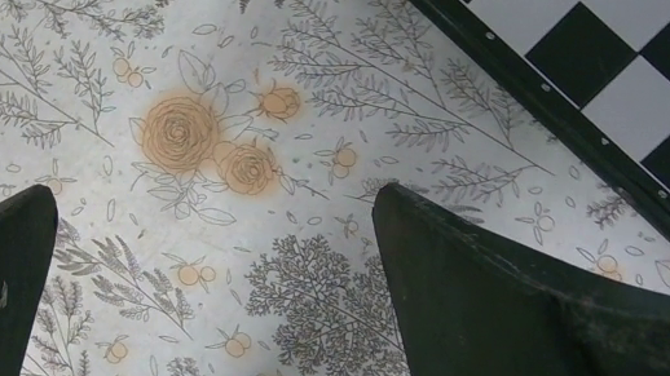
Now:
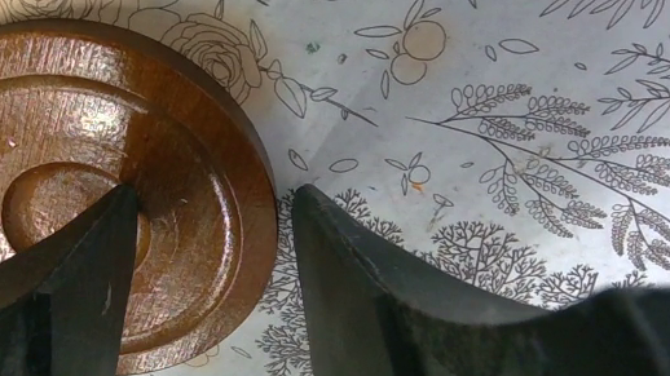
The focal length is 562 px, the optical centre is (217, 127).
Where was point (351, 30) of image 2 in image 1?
[312, 152]
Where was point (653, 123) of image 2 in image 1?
[462, 197]
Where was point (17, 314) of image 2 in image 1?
on the gripper
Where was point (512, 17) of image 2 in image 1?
[383, 146]
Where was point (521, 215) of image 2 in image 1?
hidden
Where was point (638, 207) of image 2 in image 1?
hidden
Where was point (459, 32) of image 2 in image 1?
[361, 153]
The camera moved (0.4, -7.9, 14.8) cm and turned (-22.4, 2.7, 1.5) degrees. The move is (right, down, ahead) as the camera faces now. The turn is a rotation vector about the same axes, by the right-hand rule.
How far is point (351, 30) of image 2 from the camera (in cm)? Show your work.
In image 1: (312, 152)
Lens distortion: small
Corrected for the turn = (312, 152) rotated by (22.4, -2.7, -1.5) degrees = (287, -78)
Parallax in y = -78 − 30 = -108 px
Pixels from centre = -78 − 127 = -205 px
Depth = (focal length × move down − pixels from centre × move ahead) / parallax = (562 × (-7.9) − (-205) × 14.8) / (-108) = (-4439.8 − (-3034)) / (-108) = -1405.8 / (-108) = 13.0 cm
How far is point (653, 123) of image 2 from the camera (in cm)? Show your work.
In image 1: (462, 197)
Lens distortion: too large to triangulate
Depth ≈ 13.7 cm
